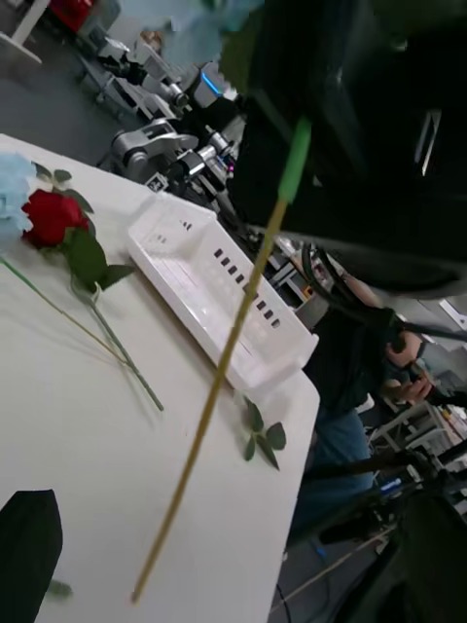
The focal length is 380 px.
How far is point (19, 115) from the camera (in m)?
2.734
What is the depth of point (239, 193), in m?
0.149
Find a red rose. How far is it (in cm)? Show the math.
Pixel: (50, 216)
Endpoints: (55, 193), (55, 245)
Size in the image = 245 − 193 = 52 px
Actual size ≈ 6.2 cm
Distance from the camera = focal length × actual size / size in the image = 380 × 6.2 / 52 = 45.3 cm
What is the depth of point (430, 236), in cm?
11.5
